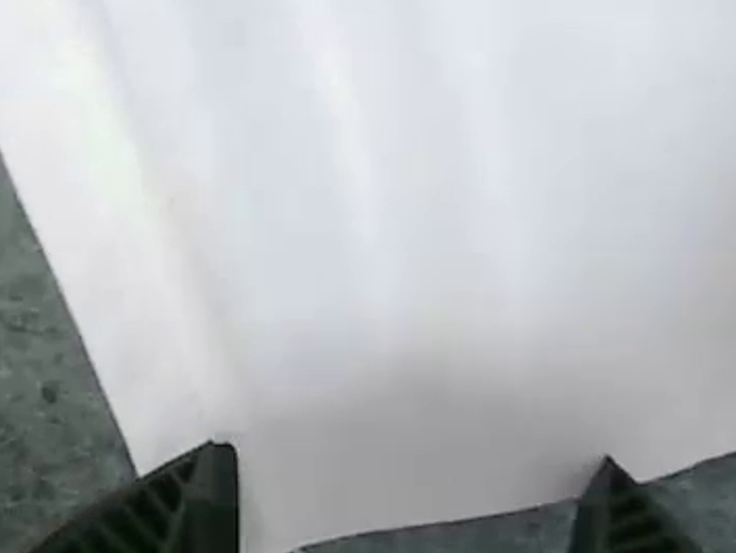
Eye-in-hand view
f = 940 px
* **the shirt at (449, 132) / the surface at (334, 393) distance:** 3.7 centimetres
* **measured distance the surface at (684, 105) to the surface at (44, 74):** 7.2 centimetres
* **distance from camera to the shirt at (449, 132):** 10.9 centimetres
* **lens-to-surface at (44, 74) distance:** 10.5 centimetres
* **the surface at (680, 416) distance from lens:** 12.4 centimetres
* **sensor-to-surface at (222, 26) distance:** 10.4 centimetres
